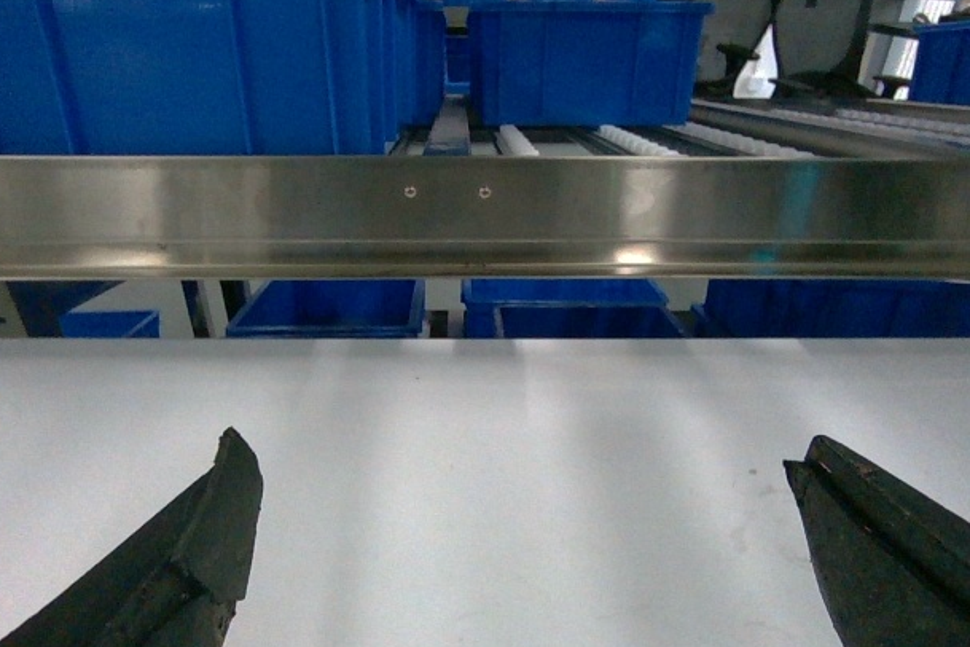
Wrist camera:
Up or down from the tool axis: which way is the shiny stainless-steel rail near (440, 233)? down
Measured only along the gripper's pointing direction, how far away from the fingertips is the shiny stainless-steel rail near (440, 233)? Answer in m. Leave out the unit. 0.409
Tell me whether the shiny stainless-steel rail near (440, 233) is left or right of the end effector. left
